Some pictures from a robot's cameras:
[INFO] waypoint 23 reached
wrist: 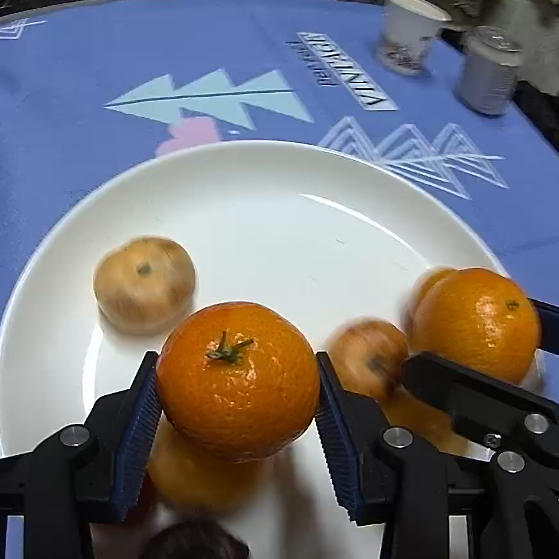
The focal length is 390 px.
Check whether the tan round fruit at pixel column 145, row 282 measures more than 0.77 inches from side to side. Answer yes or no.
yes
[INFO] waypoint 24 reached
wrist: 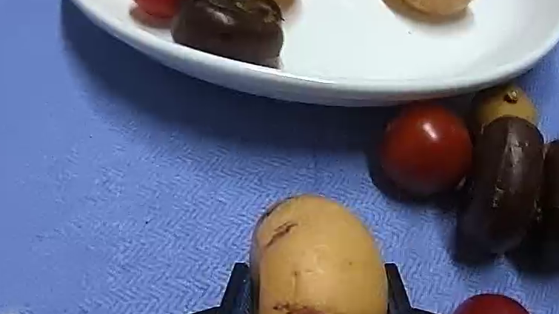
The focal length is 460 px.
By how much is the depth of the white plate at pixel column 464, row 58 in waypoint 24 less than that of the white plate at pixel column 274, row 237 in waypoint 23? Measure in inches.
1.2 inches
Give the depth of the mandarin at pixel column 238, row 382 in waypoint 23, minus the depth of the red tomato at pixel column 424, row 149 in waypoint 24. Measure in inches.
-1.8 inches
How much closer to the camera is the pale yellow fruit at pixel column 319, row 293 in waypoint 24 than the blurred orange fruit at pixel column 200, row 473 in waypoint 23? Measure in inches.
0.9 inches
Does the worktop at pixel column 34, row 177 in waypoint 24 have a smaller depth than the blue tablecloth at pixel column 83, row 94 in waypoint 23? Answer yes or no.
yes
